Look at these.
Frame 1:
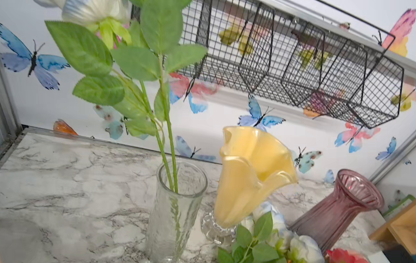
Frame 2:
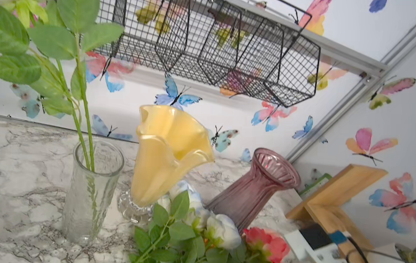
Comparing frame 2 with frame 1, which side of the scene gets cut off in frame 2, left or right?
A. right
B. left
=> B
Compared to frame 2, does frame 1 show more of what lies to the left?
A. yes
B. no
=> A
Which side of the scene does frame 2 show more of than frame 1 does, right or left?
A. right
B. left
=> A
